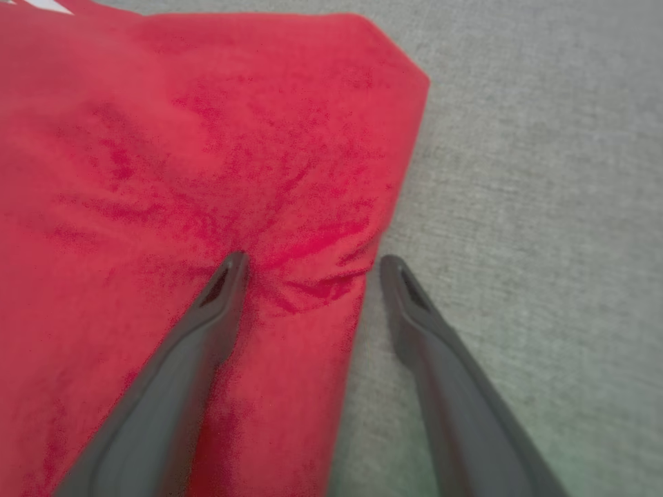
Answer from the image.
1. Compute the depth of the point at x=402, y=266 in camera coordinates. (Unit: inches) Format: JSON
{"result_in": 3.7}
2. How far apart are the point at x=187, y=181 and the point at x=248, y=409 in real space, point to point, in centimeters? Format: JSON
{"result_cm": 7.0}
